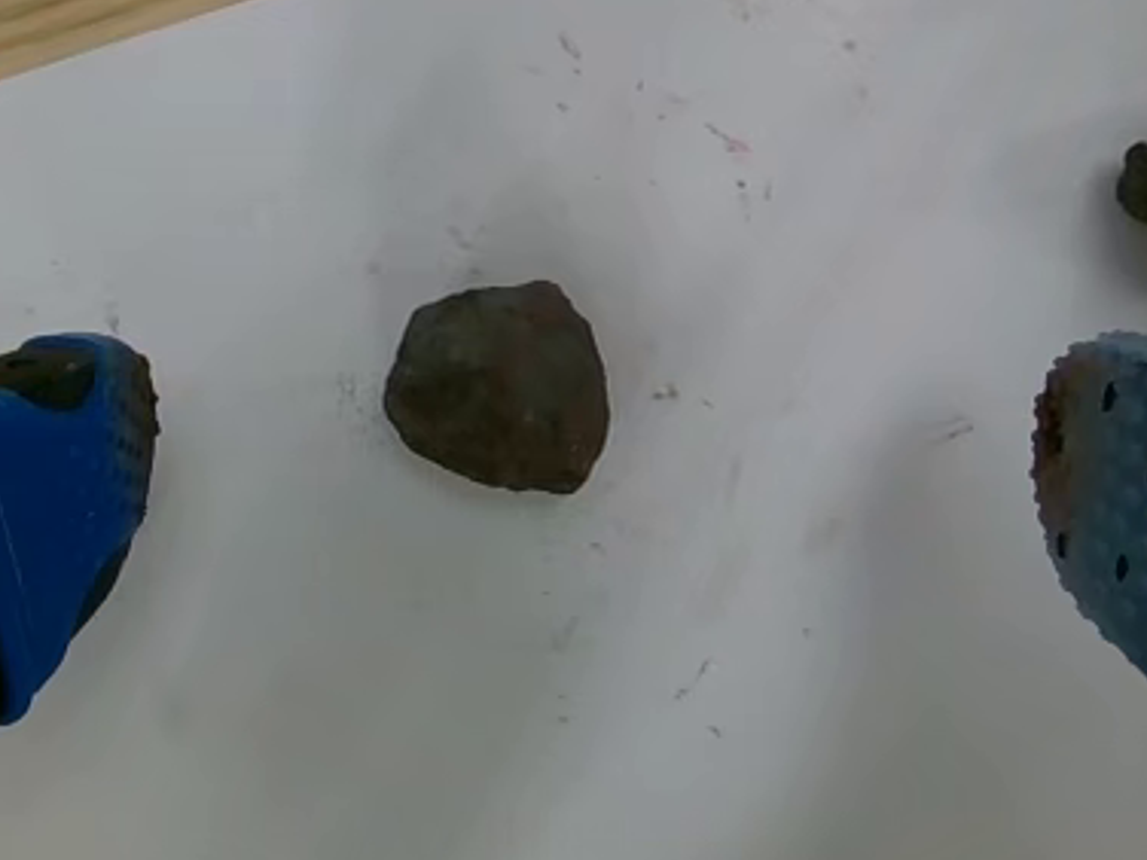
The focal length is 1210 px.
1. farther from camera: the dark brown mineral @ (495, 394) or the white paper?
The white paper.
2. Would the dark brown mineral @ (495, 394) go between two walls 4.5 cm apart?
Yes.
